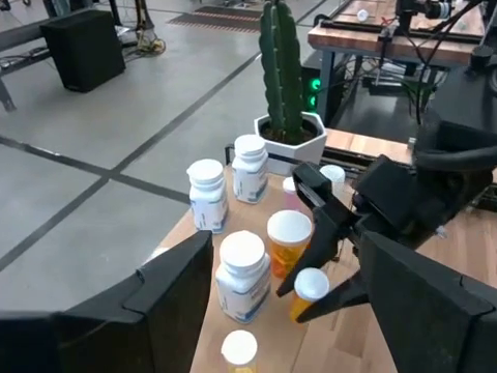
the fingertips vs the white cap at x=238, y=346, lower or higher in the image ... higher
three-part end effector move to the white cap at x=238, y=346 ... left by 0.029 m, then down by 0.143 m, then forward by 0.101 m
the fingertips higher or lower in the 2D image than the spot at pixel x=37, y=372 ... higher
